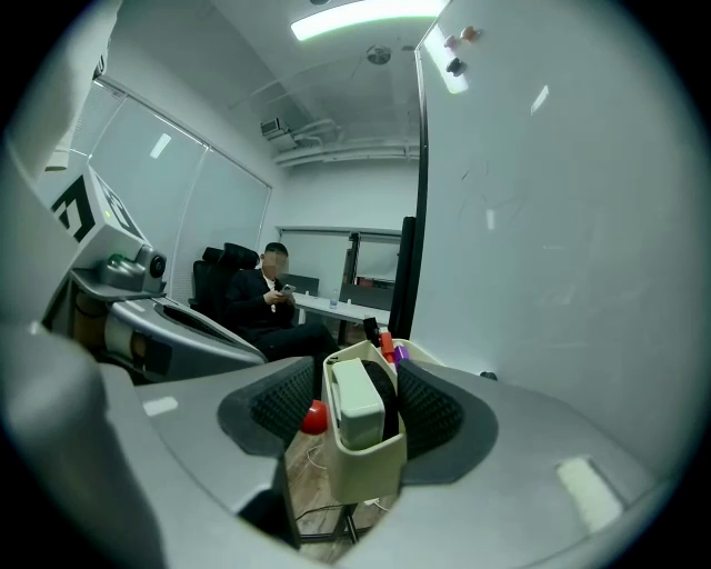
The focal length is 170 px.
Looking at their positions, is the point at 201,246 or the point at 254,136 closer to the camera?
the point at 201,246

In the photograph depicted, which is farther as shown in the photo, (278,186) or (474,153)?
(278,186)

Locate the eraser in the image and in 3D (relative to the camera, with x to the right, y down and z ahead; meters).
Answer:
(358,403), at (0.001, 0.071, 0.083)

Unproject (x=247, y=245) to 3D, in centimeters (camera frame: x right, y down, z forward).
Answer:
(-157.6, -50.1, 214.5)

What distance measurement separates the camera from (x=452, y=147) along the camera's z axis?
0.151 meters

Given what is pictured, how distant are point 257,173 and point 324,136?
1.118 metres

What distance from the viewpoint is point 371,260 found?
7.762 feet

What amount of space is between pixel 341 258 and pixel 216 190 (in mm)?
1860

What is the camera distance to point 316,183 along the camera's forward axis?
7.784ft

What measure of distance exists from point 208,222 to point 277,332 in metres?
1.713

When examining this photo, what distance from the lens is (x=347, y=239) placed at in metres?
2.347

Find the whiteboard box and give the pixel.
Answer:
[358,477]

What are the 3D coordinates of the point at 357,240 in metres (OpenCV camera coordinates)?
(0.008, -0.562, 2.364)

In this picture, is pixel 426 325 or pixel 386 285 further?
pixel 386 285

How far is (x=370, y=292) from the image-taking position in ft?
6.767

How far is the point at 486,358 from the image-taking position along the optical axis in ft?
0.318

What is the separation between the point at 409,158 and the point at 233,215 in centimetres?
240.4

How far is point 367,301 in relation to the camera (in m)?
2.064

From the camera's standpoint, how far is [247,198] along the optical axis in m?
1.966

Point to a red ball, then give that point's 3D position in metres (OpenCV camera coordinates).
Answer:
[313, 419], at (-0.034, 0.112, 0.109)
